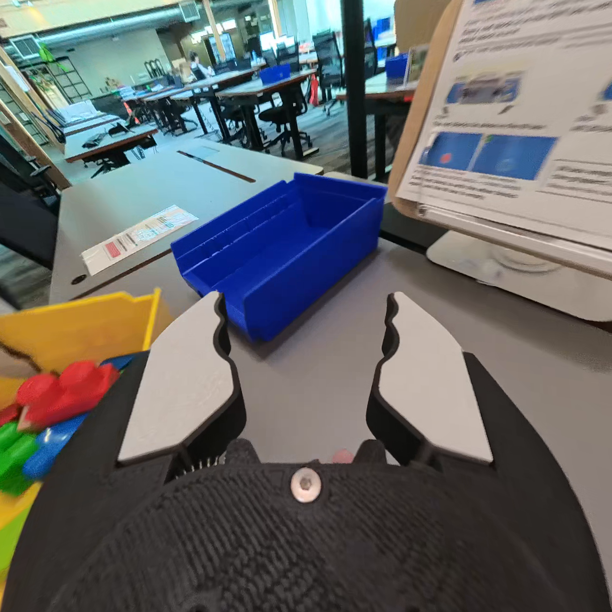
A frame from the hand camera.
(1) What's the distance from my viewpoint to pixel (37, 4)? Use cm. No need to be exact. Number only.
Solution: 432
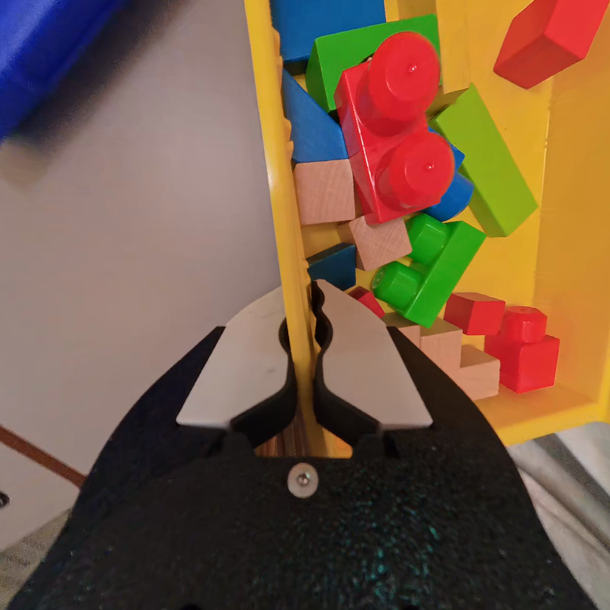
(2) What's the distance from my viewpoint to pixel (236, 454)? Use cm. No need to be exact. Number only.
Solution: 6
